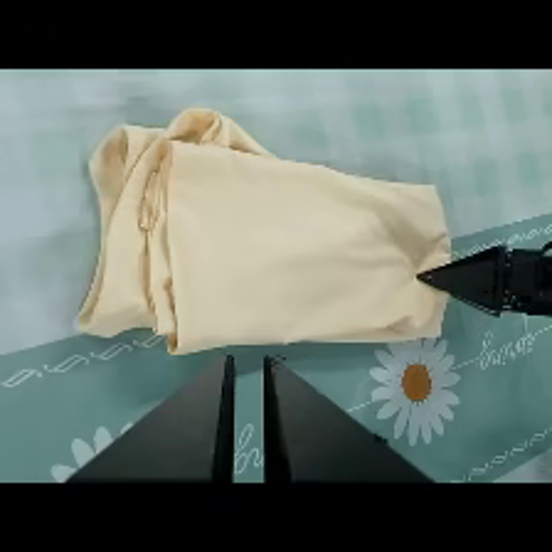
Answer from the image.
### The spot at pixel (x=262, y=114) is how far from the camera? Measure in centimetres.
54.3 cm

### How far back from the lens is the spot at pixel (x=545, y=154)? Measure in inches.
29.0 in

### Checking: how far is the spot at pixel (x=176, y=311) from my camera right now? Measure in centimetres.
44.7 cm

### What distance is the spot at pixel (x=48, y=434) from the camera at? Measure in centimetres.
42.7 cm

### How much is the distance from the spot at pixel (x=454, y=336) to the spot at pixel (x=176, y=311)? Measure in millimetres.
330 mm

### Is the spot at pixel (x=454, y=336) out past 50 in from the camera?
No

